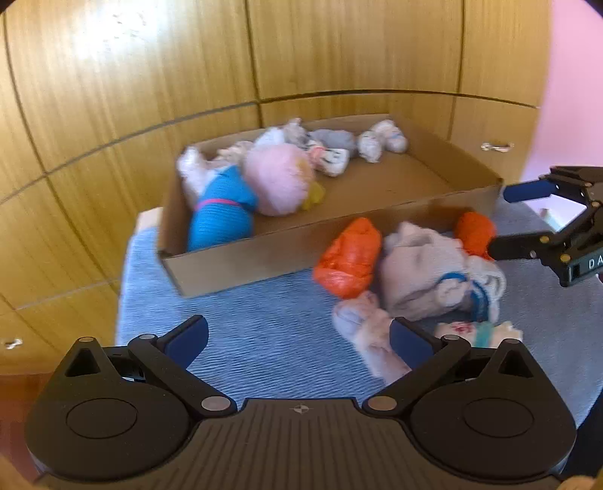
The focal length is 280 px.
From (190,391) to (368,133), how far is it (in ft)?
1.104

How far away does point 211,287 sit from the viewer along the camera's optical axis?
19.8cm

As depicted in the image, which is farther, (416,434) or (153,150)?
(153,150)

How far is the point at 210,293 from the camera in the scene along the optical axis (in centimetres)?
20.2

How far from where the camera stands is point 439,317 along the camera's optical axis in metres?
0.174

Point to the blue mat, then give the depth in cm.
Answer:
[264,339], 17.8 cm

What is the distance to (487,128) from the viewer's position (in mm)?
418

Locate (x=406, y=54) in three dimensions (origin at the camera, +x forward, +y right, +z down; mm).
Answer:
(302, 143, -280)

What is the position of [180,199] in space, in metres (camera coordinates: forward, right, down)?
(0.245, -0.118, -0.052)

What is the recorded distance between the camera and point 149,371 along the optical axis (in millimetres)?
69

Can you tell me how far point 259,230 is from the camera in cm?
24.7

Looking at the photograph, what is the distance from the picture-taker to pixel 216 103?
11.74 inches

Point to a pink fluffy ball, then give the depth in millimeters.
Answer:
(279, 181), 232 millimeters

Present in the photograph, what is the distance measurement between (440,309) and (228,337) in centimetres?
14.0

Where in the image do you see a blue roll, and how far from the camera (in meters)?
(222, 215), 0.201 meters

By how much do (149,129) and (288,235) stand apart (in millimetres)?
255

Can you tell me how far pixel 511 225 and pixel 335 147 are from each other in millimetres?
222

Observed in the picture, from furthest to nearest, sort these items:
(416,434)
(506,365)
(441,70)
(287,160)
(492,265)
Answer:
(441,70), (287,160), (492,265), (506,365), (416,434)

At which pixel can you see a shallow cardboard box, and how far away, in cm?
[286,252], 19.6 cm

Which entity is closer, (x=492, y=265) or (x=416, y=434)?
(x=416, y=434)

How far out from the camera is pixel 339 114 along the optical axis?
1.158ft
